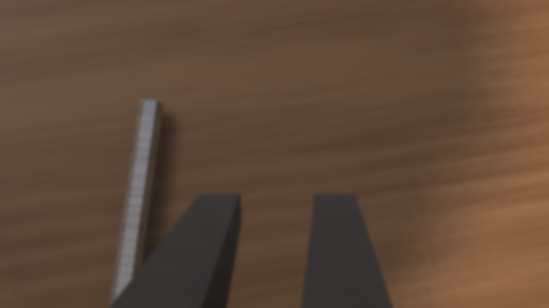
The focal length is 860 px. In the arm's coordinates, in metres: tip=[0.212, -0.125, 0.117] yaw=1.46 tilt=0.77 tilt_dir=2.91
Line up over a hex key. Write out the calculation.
Hex key: at (138, 196)
Going straight down, the gripper lands at: (271, 246)
Offset right in the picture: about -0.021 m
Offset up in the picture: about 0.007 m
Picture right, in the arm's axes = (cos(yaw), sin(yaw)) = (cos(1.46), sin(1.46)) = (0.111, 0.994)
Picture up, in the arm's axes = (-sin(yaw), cos(yaw)) = (-0.994, 0.111)
Move = offset right * picture right + offset up * picture up = -0.021 * (0.111, 0.994) + 0.007 * (-0.994, 0.111) = (-0.009, -0.020) m
Target = tip + move = (0.212, -0.125) + (-0.009, -0.020) = (0.203, -0.145) m
Length of the move = sqrt((-0.009)^2 + (-0.020)^2) = 0.022 m
Already lined up (within 0.02 m)? 0.022 >= 0.02, so no
